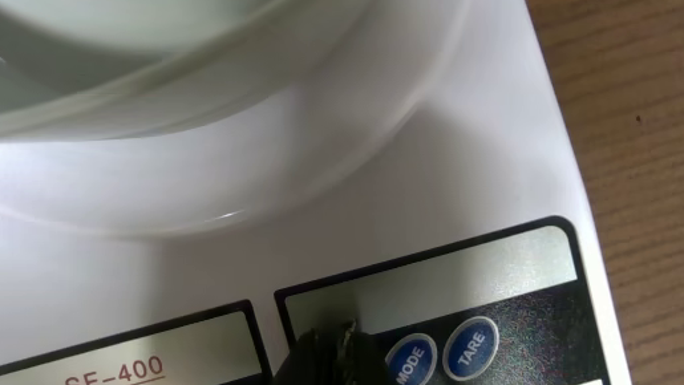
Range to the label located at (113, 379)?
94 mm
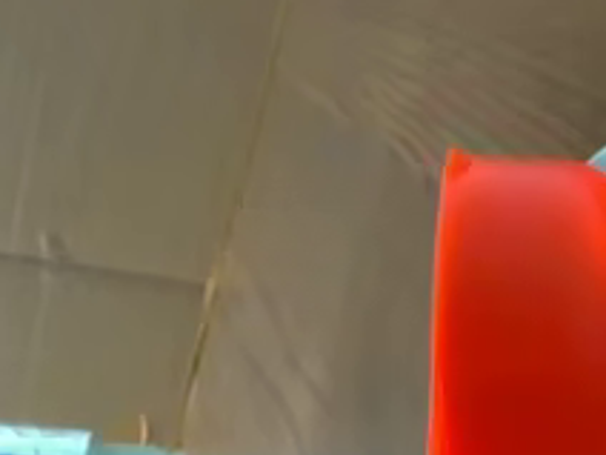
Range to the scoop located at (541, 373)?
110 mm
